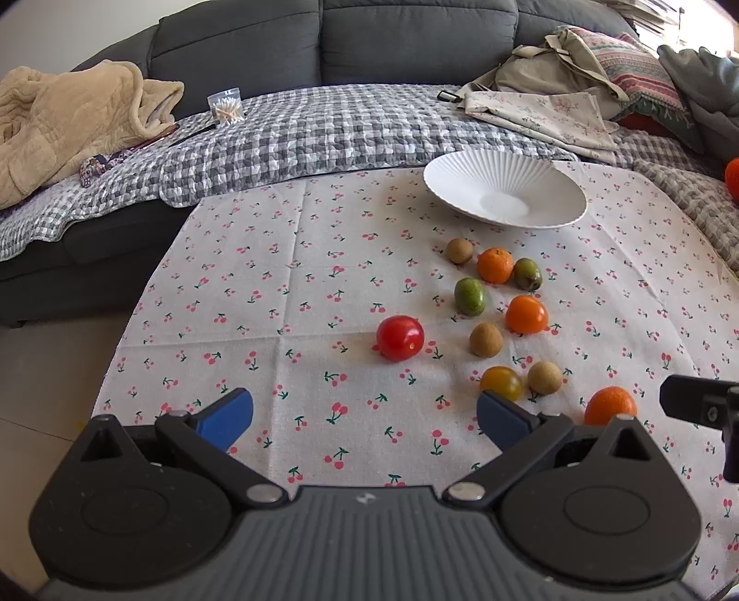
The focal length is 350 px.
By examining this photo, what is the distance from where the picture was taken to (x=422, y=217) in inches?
15.99

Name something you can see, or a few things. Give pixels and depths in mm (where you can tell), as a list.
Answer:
- beige blanket (69, 120)
- red tomato (400, 337): 261 mm
- checked blanket (323, 124): 524 mm

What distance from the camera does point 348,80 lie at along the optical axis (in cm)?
83.8

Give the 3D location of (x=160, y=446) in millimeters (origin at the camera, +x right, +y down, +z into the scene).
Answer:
(-58, 38, 80)

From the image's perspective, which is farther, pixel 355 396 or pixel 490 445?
pixel 355 396

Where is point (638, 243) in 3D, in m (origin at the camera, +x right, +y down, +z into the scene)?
(0.370, -0.091, 0.352)

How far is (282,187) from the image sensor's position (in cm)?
50.1

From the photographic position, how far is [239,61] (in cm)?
79.0

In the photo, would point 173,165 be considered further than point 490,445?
Yes

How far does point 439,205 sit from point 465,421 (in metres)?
0.289

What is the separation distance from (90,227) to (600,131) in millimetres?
1068

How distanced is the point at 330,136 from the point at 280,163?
0.308ft

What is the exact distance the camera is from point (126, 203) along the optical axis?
1.716ft

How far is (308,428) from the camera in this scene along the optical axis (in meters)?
0.243

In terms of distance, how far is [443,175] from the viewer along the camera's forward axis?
0.428m

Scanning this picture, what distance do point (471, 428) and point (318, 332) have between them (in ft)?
0.504

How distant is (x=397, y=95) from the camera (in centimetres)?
73.2

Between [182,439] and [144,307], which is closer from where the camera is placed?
[182,439]
